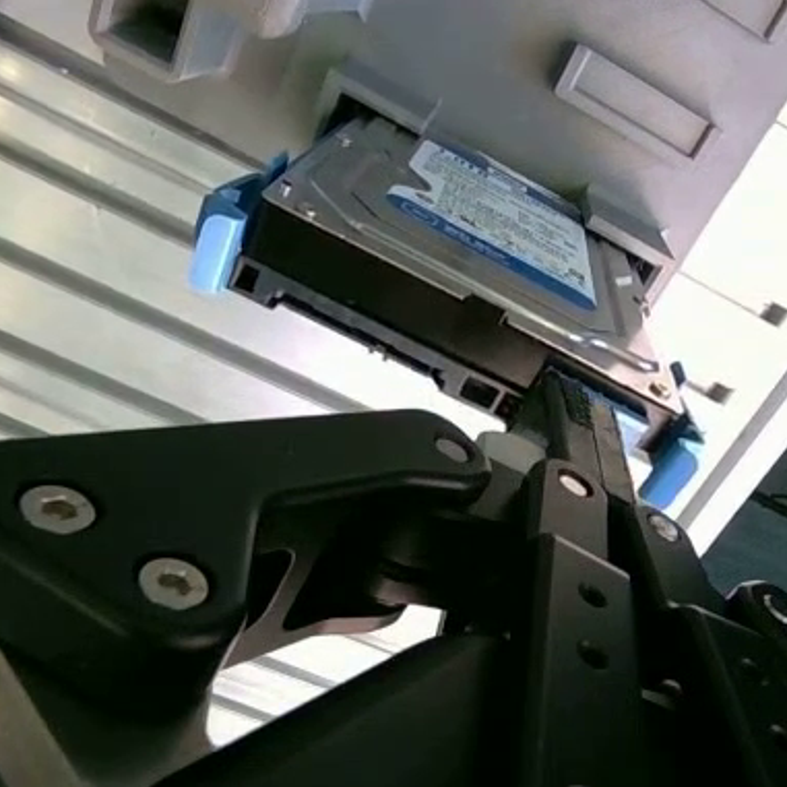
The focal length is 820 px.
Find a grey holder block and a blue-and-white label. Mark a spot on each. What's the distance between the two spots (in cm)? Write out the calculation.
Grey holder block: at (608, 93), depth ≈ 27.5 cm
Blue-and-white label: at (476, 199), depth ≈ 23.1 cm
Gap in the image plane ≈ 6.7 cm
Depth gap = 27.5 - 23.1 = 4.4 cm
Straight-line distance = √(gap in the image plane² + depth gap²) = √(6.7² + 4.4²) = 8.0 cm
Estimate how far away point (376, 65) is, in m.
0.280
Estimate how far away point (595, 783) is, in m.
0.069
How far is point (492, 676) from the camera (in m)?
0.085
